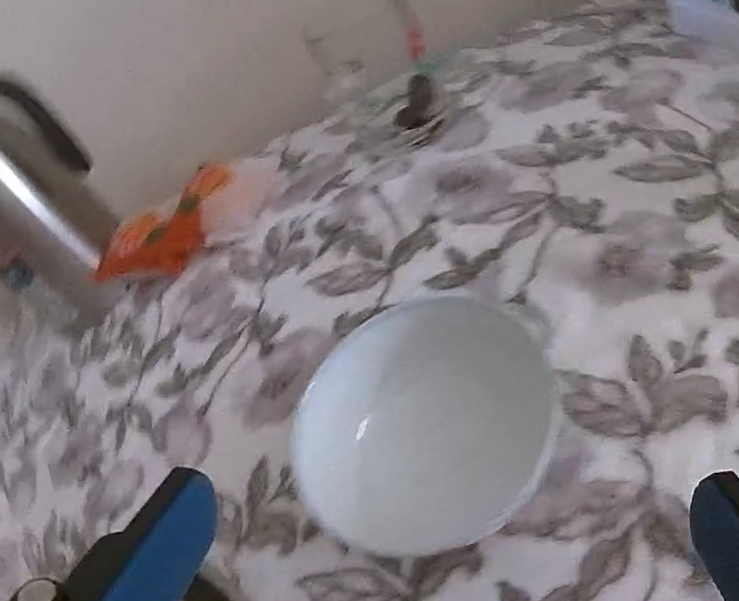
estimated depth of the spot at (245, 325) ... 39.3 centimetres
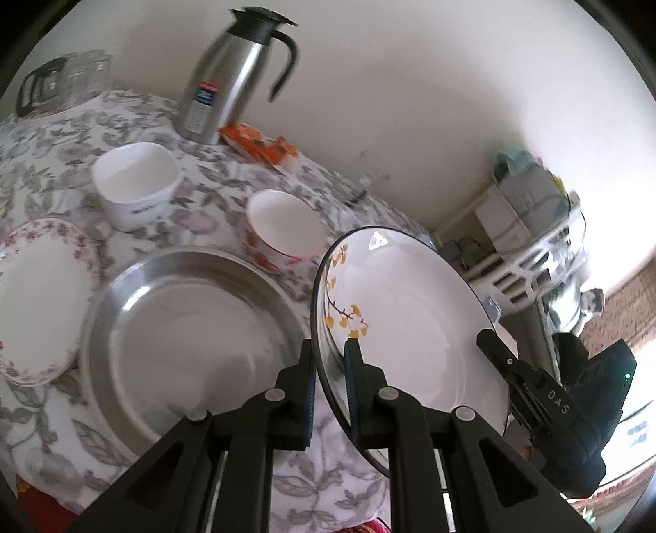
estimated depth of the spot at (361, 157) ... 46.9 centimetres
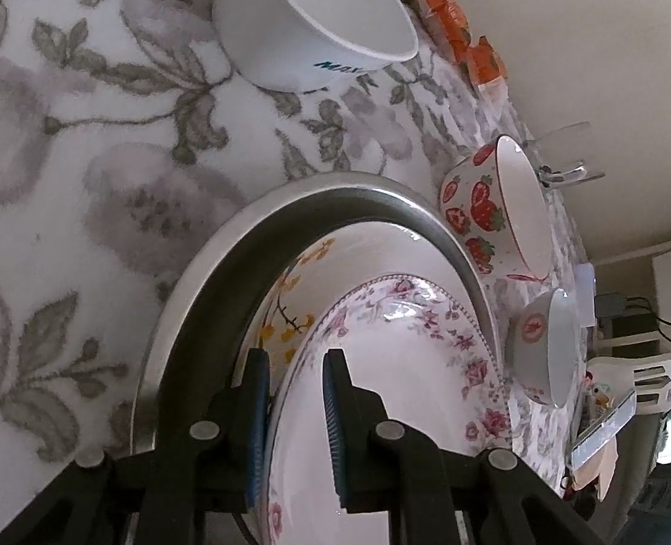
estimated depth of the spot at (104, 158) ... 12.3 centimetres
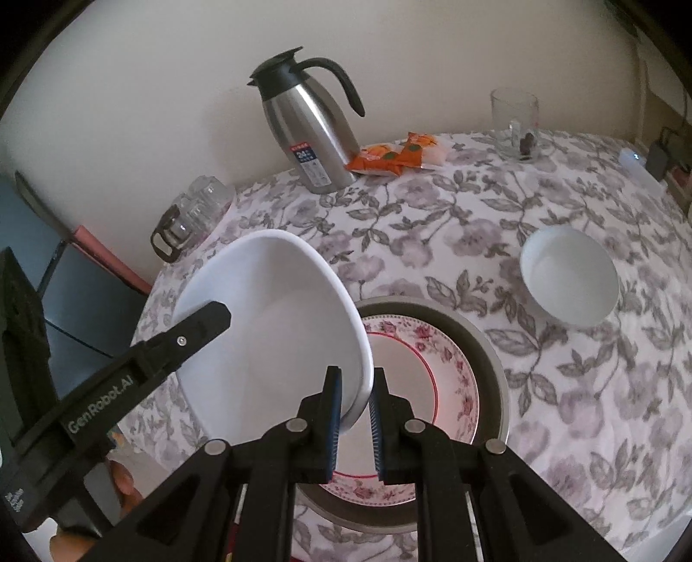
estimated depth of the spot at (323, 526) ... 20.8 centimetres
